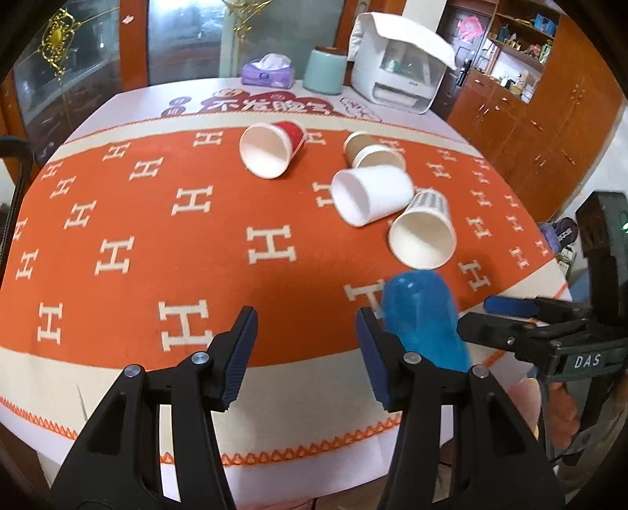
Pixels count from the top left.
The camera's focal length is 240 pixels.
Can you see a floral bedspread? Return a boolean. false
